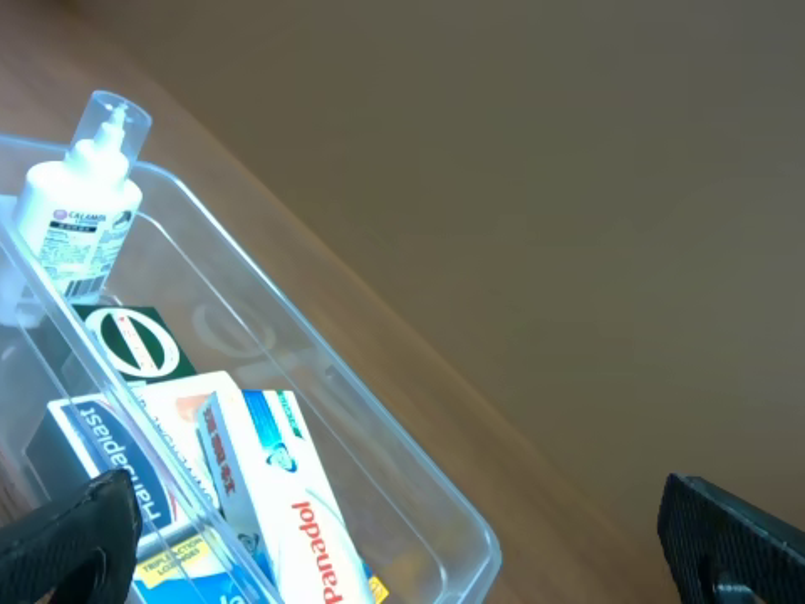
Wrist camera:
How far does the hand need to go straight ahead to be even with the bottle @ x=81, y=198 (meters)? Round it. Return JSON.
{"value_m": 0.20}
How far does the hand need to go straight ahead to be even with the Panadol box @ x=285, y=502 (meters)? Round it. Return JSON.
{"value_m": 0.12}
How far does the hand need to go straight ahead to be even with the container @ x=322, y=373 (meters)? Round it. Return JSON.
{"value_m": 0.19}
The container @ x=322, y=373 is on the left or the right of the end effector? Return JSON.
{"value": "left"}
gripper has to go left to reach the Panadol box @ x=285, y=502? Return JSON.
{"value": true}
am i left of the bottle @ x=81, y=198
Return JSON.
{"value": false}
